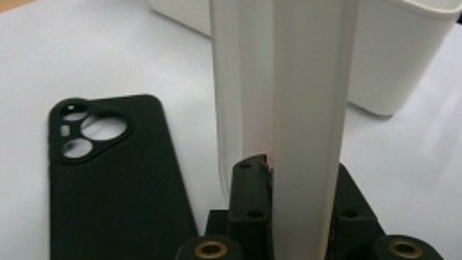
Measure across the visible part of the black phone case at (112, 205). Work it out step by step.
True span ≈ 7.6 cm
Endpoints: (51, 206), (189, 204)
Apparent span = √((189 − 51)² + (206 − 204)²) = 138 px
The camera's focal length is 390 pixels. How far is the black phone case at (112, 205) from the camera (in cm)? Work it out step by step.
Distance = focal length × true span / apparent span = 390 × 7.6 / 138 = 21.5 cm
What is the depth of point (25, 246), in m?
0.208
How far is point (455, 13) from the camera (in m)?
0.243
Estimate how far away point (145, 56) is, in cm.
33.5
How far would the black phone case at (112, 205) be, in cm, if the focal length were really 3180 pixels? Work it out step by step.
Distance = focal length × true span / apparent span = 3180 × 7.6 / 138 = 175.1 cm
